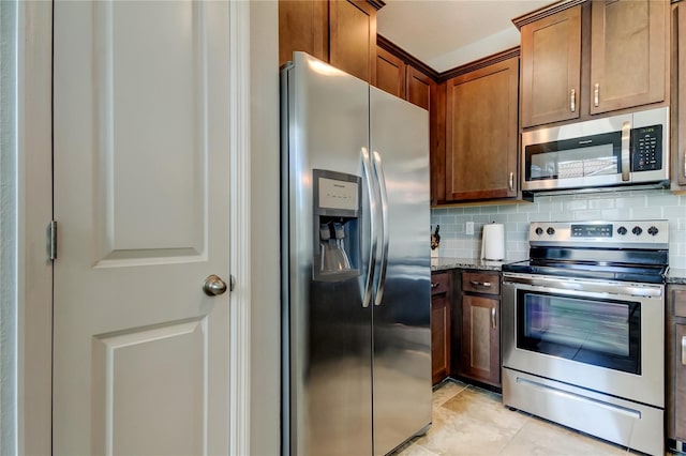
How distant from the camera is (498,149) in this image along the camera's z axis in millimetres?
2652

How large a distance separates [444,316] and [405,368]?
83 cm

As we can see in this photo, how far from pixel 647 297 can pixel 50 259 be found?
245 centimetres

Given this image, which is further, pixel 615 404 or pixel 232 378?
pixel 615 404

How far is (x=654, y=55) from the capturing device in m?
1.96

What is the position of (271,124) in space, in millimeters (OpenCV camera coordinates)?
(-279, -405, 1398)

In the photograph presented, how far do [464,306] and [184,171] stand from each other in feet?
6.82

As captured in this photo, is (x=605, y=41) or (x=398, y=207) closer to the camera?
(x=398, y=207)

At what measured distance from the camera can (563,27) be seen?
2279 millimetres

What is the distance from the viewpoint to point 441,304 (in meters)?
2.49

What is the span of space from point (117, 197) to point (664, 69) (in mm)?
2664

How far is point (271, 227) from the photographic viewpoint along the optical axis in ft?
4.57

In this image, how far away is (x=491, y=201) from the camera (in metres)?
2.75

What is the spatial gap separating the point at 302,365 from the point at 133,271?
695 millimetres

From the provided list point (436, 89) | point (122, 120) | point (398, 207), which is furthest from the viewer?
point (436, 89)

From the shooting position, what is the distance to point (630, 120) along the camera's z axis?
2023 mm

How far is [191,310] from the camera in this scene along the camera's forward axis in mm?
1165

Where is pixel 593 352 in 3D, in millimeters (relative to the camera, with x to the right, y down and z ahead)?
(1382, 689, 1972)

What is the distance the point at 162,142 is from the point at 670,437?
261 cm

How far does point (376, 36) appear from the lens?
2.33 meters

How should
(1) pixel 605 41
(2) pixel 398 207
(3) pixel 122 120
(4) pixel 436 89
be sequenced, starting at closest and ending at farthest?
(3) pixel 122 120 → (2) pixel 398 207 → (1) pixel 605 41 → (4) pixel 436 89

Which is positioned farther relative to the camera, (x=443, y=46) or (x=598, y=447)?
(x=443, y=46)

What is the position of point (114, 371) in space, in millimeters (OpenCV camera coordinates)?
(-649, 409, 1014)
